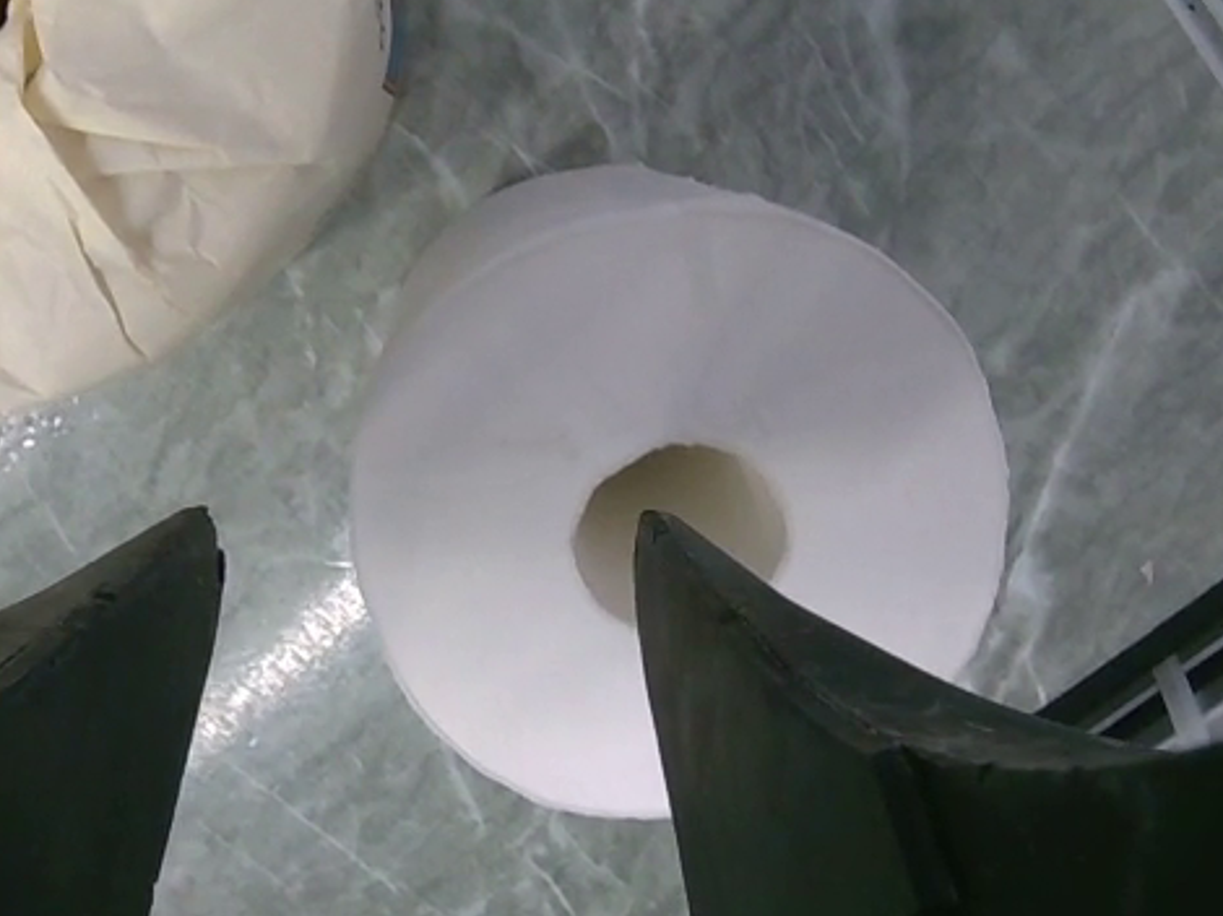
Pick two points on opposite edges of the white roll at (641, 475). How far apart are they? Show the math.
Real span ≈ 10.3 cm
Edges: (369, 608), (954, 323)
Span in pixels = √((954 - 369)² + (608 - 323)²) = 651 px
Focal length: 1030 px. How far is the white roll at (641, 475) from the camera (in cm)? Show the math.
Distance from the camera = focal length × real span / span in pixels = 1030 × 10.3 / 651 = 16.3 cm
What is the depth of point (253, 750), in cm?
29.7
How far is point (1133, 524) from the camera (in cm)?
27.8
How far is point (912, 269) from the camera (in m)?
0.26
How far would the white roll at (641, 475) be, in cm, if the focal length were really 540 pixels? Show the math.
Distance from the camera = focal length × real span / span in pixels = 540 × 10.3 / 651 = 8.5 cm
